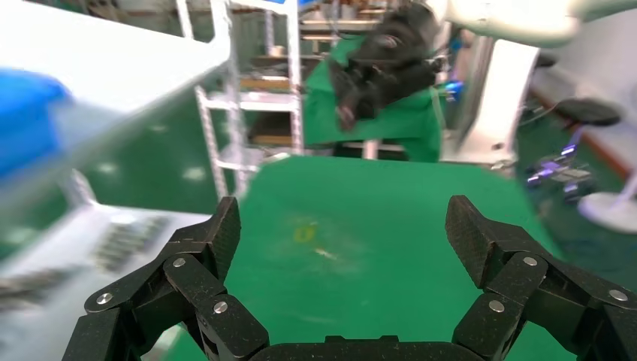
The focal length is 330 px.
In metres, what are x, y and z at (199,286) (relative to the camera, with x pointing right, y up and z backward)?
(-0.035, -0.030, -0.096)

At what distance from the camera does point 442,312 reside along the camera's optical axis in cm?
44.9

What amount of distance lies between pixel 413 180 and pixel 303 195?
0.250 meters

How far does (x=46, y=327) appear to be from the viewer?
0.573 m

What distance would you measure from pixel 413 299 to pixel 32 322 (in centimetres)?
66.8

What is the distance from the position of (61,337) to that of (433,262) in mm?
637

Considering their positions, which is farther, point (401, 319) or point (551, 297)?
point (401, 319)

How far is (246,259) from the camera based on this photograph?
56.8 centimetres

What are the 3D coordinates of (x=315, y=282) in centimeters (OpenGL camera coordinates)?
(-0.6, -15.3, -51.3)

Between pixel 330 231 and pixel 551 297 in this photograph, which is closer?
pixel 551 297

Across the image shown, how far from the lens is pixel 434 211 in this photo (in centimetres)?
63.3

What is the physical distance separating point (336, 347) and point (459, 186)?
2.264ft

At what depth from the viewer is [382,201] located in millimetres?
675

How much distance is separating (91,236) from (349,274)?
664 mm

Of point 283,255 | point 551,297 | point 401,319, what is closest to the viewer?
point 551,297

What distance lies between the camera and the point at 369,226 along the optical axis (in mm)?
616

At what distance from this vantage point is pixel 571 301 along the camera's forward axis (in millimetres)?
95

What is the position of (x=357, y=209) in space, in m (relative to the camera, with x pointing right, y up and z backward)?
(0.076, -0.050, -0.660)

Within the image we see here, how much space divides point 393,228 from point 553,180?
2.073 metres

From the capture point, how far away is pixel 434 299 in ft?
1.535

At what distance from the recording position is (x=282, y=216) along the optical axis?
65.7 centimetres

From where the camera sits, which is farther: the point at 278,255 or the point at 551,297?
the point at 278,255

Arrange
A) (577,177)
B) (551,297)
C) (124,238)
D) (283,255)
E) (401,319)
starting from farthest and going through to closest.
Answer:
(577,177) → (124,238) → (283,255) → (401,319) → (551,297)
